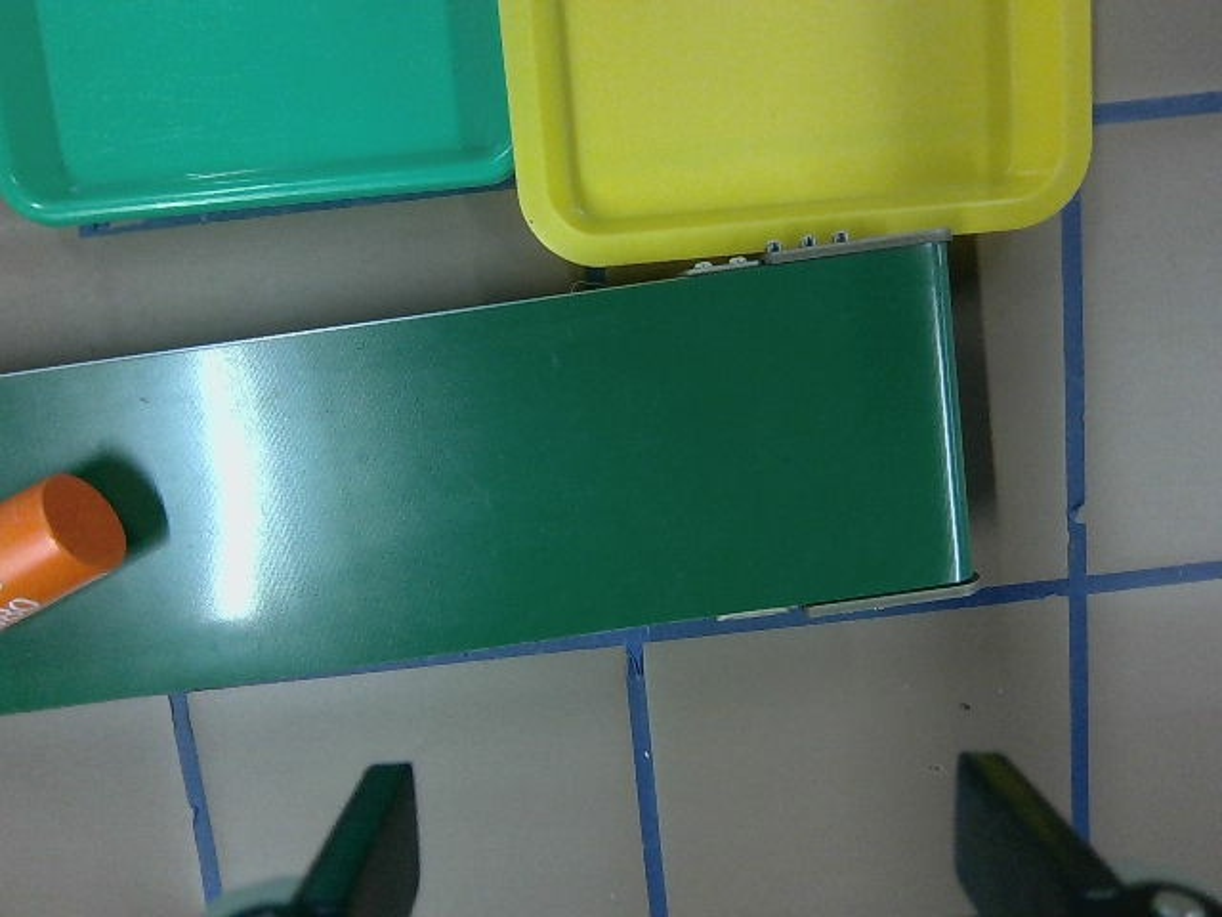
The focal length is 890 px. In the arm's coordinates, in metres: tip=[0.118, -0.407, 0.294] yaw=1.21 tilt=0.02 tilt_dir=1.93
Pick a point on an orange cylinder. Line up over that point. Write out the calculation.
Orange cylinder: at (62, 533)
Where the gripper would land: (636, 536)
Error right in the image ≈ -0.239 m
Error up in the image ≈ 0.013 m
Image right, in the arm's axes = (cos(yaw), sin(yaw)) = (cos(1.21), sin(1.21)) = (0.353, 0.936)
Image up, in the arm's axes = (-sin(yaw), cos(yaw)) = (-0.936, 0.353)
Move = error right × image right + error up × image up = -0.239 × (0.353, 0.936) + 0.013 × (-0.936, 0.353) = (-0.097, -0.219) m
New position = tip + move = (0.118, -0.407) + (-0.097, -0.219) = (0.021, -0.626) m
Distance to move = √((-0.097)² + (-0.219)²) = 0.240 m
Lined up before the move (within 0.02 m)? 0.240 ≥ 0.02, so no
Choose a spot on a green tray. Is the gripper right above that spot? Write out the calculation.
Green tray: at (718, 444)
Where the gripper would land: (636, 536)
Error right in the image ≈ 0.037 m
Error up in the image ≈ 0.041 m
Image right, in the arm's axes = (cos(yaw), sin(yaw)) = (cos(1.21), sin(1.21)) = (0.353, 0.936)
Image up, in the arm's axes = (-sin(yaw), cos(yaw)) = (-0.936, 0.353)
Move = error right × image right + error up × image up = 0.037 × (0.353, 0.936) + 0.041 × (-0.936, 0.353) = (-0.025, 0.049) m
New position = tip + move = (0.118, -0.407) + (-0.025, 0.049) = (0.093, -0.358) m
Distance to move = √((-0.025)² + 0.049²) = 0.055 m
Lined up (within 0.02 m)? 0.055 ≥ 0.02, so no
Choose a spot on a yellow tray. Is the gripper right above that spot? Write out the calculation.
Yellow tray: at (690, 128)
Where the gripper would land: (636, 536)
Error right in the image ≈ 0.032 m
Error up in the image ≈ 0.190 m
Image right, in the arm's axes = (cos(yaw), sin(yaw)) = (cos(1.21), sin(1.21)) = (0.353, 0.936)
Image up, in the arm's axes = (-sin(yaw), cos(yaw)) = (-0.936, 0.353)
Move = error right × image right + error up × image up = 0.032 × (0.353, 0.936) + 0.190 × (-0.936, 0.353) = (-0.167, 0.097) m
New position = tip + move = (0.118, -0.407) + (-0.167, 0.097) = (-0.049, -0.310) m
Distance to move = √((-0.167)² + 0.097²) = 0.193 m
Lined up (within 0.02 m)? 0.193 ≥ 0.02, so no
